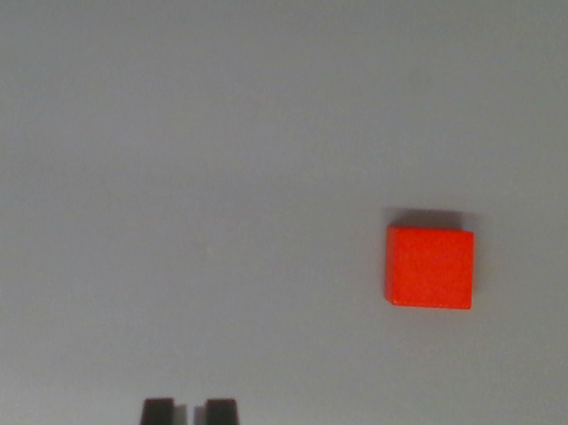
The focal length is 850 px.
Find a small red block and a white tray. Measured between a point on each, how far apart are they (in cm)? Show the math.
Small red block: at (429, 265), depth ≈ 48.1 cm
White tray: at (159, 74), depth ≈ 50.5 cm
Gap in the image plane ≈ 18.8 cm
Depth gap = 50.5 - 48.1 = 2.4 cm
Straight-line distance = √(gap in the image plane² + depth gap²) = √(18.8² + 2.4²) = 19.0 cm
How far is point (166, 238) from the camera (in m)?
0.503
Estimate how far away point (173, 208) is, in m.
0.503
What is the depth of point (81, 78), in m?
0.505
